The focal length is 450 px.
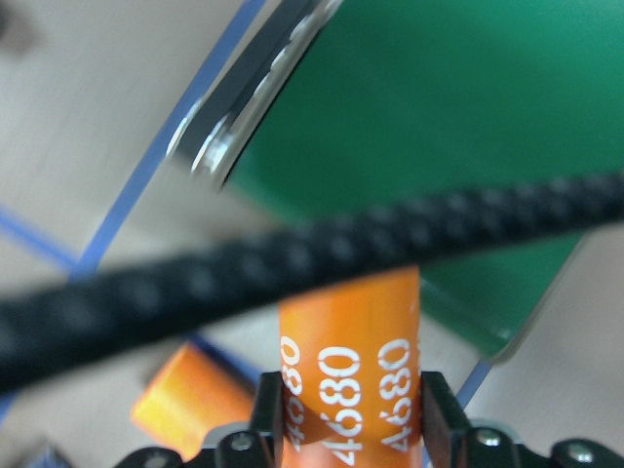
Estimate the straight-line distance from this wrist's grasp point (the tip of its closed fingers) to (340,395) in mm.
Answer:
31

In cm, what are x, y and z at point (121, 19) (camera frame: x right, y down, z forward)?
(-10.9, -12.2, 25.4)

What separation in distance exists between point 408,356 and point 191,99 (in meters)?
0.197

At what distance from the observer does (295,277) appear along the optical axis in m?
0.129

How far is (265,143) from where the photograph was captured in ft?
0.642

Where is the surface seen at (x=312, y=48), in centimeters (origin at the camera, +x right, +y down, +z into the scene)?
(-0.1, -8.0, 19.3)

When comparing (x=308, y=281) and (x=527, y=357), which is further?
(x=527, y=357)

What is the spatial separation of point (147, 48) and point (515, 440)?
25.8 centimetres

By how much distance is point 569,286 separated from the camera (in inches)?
11.42

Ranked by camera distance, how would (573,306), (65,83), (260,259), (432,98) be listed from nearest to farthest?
(260,259), (432,98), (65,83), (573,306)

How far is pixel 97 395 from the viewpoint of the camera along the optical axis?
27.3 centimetres

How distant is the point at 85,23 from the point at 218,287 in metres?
0.212

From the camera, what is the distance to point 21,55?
25.1 cm

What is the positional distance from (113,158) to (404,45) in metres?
0.172

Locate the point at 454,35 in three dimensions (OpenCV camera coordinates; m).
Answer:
(0.061, -0.087, 0.197)

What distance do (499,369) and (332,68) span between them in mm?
217

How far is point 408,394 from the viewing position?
5.39 inches

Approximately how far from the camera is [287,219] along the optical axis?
0.203 m

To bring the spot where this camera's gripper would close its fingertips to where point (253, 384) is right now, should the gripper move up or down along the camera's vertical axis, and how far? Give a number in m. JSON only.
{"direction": "down", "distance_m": 0.035}

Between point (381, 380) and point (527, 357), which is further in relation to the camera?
point (527, 357)

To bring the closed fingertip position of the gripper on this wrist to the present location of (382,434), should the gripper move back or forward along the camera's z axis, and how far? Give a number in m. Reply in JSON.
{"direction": "back", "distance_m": 0.027}

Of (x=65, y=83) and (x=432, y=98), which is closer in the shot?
(x=432, y=98)

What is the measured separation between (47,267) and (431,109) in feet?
0.753

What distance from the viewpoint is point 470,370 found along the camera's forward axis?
29.0 cm

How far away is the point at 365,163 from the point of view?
20.0cm

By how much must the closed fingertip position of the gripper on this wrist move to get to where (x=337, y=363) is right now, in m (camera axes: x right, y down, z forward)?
(-0.006, -0.021, -0.030)

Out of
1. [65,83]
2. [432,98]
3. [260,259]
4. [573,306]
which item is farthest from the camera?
[573,306]
